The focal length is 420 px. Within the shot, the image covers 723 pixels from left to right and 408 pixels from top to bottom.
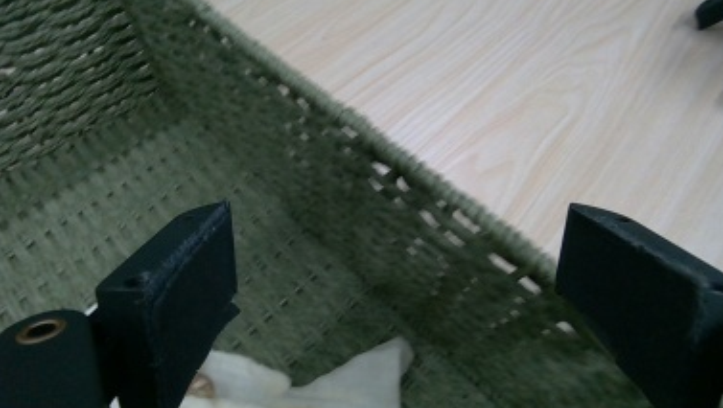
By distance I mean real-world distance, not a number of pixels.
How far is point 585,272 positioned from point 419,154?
205mm

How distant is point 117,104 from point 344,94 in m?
0.161

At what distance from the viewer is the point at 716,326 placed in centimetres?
6.3

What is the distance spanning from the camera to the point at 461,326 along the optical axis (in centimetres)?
18.3

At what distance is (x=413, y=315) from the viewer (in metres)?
0.215

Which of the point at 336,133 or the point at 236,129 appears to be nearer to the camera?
the point at 336,133

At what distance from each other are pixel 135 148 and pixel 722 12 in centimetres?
48.1

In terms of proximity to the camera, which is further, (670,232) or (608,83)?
(608,83)

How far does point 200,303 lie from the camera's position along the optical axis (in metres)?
0.079

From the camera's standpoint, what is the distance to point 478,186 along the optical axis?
273 millimetres

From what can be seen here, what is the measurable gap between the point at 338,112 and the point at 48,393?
11.4 centimetres

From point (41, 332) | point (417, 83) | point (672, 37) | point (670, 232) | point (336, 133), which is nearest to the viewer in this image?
point (41, 332)

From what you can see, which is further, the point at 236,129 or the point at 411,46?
the point at 411,46

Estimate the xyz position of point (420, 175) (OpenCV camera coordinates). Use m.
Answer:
(0.019, -0.009, 0.132)

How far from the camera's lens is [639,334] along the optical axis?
0.242 feet

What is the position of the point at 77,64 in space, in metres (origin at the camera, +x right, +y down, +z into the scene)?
(-0.176, -0.087, 0.255)

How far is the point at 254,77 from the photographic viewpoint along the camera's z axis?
176 millimetres

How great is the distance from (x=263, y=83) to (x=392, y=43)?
0.204 m

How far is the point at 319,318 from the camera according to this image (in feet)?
0.742

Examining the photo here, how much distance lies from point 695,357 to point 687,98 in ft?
1.108

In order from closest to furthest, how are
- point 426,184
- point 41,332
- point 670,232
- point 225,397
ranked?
point 41,332, point 426,184, point 225,397, point 670,232

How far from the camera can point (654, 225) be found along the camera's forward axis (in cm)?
26.1

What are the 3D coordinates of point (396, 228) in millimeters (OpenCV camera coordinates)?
(14, 10, 169)
